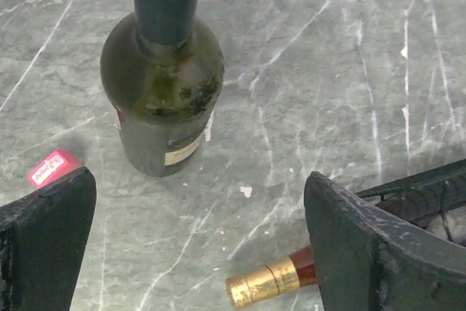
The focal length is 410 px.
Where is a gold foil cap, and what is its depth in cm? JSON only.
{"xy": [251, 287], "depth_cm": 35.7}
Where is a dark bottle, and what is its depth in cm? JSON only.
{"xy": [161, 54], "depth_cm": 20.2}
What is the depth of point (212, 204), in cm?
41.6
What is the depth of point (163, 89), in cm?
21.7
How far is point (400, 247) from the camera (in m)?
0.079
